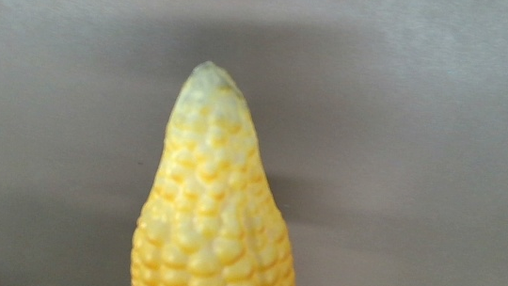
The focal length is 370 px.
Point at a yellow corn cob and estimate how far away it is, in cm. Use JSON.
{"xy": [214, 276], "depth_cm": 8.7}
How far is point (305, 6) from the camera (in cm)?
20.5
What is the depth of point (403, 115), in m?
0.21
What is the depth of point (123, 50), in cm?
23.5
